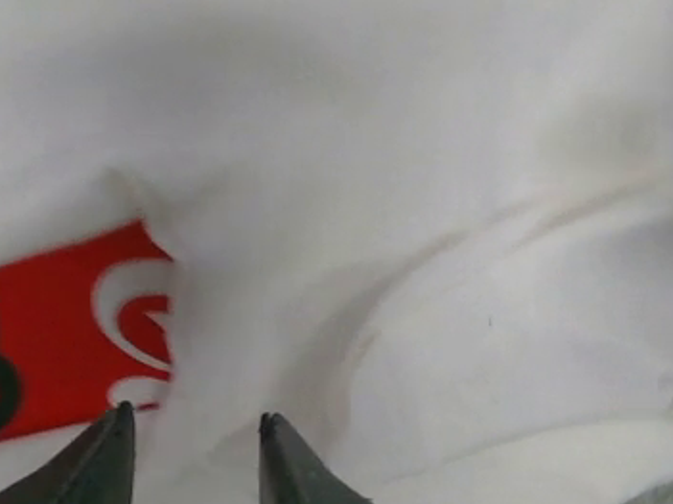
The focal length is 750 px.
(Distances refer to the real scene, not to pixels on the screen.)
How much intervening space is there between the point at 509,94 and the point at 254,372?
121 mm

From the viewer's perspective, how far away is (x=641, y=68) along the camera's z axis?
0.29 meters

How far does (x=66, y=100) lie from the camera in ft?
0.59

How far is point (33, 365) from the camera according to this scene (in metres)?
0.19

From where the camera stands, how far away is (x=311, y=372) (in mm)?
233

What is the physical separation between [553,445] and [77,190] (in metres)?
0.21

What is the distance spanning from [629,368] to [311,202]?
0.555 feet

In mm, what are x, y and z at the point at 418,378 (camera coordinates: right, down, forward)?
(28, 43, 259)

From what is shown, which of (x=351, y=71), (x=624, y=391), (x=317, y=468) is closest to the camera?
(x=317, y=468)

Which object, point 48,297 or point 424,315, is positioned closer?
point 48,297

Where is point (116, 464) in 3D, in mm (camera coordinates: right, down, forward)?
(-37, 35, 119)

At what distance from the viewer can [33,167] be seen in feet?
0.59

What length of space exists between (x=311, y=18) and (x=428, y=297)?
9.6 centimetres

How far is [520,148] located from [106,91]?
5.55 inches

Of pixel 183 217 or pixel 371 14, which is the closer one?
pixel 183 217

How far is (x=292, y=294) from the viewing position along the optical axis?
8.86 inches

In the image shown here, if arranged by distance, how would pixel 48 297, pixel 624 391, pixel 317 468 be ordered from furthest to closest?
pixel 624 391, pixel 48 297, pixel 317 468

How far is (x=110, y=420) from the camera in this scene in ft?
0.43

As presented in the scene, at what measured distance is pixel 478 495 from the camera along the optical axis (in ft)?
0.94

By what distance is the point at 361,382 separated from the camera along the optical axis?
24.5 cm

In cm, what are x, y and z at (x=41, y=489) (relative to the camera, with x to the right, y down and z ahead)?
(-3.9, 3.1, 9.2)

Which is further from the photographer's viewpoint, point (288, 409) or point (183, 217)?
point (288, 409)

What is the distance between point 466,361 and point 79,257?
0.14 metres
